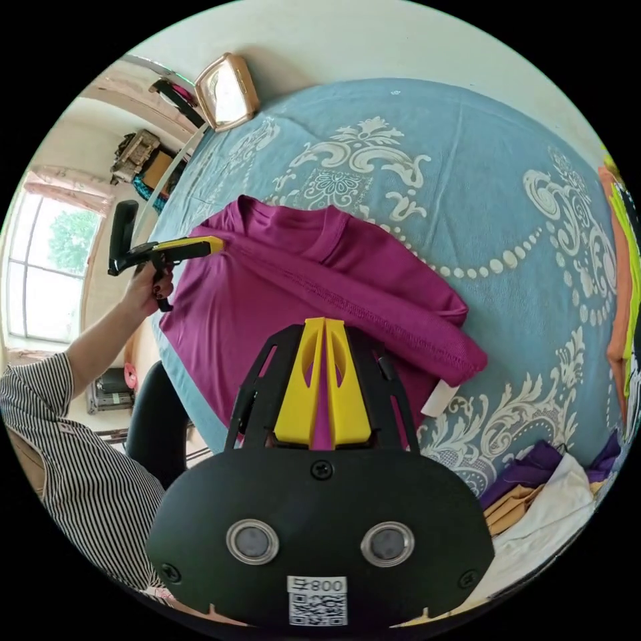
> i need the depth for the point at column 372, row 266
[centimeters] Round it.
Its depth is about 25 centimeters.
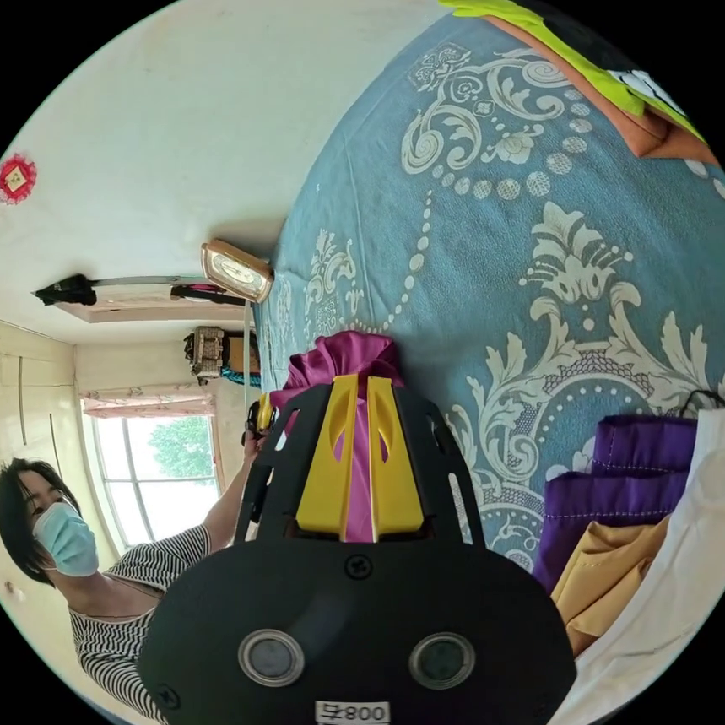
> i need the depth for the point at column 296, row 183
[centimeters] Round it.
Its depth is about 77 centimeters.
